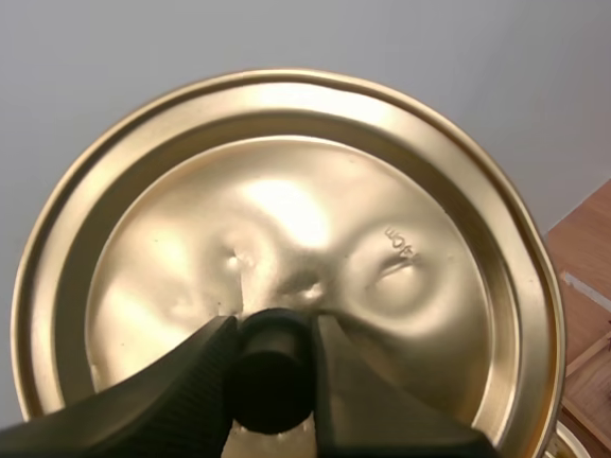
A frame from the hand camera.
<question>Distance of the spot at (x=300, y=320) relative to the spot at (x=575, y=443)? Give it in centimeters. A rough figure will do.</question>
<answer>38 cm</answer>
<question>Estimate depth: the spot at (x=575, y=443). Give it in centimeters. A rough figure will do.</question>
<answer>37 cm</answer>
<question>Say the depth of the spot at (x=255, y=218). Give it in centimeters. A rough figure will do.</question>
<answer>13 cm</answer>
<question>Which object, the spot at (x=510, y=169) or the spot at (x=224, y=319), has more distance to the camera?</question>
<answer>The spot at (x=510, y=169)</answer>
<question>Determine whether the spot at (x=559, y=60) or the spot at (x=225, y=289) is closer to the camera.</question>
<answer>The spot at (x=225, y=289)</answer>
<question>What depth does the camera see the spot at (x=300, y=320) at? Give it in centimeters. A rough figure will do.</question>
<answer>13 cm</answer>
